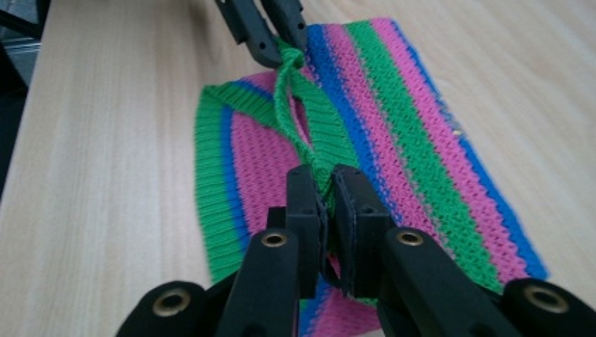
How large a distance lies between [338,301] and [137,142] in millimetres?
149

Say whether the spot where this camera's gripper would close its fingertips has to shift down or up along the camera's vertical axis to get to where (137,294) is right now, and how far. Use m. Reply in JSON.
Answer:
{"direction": "down", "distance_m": 0.054}

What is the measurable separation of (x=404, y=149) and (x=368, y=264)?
0.337ft

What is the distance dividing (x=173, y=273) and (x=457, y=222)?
0.135 metres

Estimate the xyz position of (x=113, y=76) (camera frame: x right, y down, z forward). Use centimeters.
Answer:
(-13.1, -6.5, 21.5)

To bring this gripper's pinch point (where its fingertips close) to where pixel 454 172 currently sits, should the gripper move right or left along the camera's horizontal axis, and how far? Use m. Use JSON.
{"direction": "right", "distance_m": 0.070}

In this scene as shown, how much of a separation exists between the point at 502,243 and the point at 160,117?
0.198m

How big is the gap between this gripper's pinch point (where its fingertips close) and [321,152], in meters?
0.058

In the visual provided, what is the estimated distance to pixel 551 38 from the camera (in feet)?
0.803

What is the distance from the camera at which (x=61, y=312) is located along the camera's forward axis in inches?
5.54

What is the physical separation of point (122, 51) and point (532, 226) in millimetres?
292

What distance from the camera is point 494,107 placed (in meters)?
0.207

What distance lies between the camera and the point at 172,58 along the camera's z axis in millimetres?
225

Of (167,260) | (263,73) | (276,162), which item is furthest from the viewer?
(263,73)

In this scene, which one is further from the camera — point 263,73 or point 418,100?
point 263,73

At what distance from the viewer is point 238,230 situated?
157 mm

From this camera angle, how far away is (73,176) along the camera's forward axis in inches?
6.92

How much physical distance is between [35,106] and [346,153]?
8.12 inches

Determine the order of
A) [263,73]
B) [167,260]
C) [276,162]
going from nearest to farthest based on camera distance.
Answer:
1. [167,260]
2. [276,162]
3. [263,73]

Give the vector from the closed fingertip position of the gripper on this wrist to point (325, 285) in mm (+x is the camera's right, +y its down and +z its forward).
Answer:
(3, 45, 21)

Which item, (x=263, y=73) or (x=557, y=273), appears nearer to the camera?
(x=557, y=273)

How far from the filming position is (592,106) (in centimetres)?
20.9

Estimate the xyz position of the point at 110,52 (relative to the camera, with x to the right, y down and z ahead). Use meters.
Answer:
(-0.140, -0.087, 0.227)

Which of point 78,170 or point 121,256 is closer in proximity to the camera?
point 121,256

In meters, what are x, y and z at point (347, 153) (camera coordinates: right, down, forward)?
(0.027, -0.008, 0.162)

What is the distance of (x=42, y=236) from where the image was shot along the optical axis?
6.23 inches

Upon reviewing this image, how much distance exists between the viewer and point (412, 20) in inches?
9.94
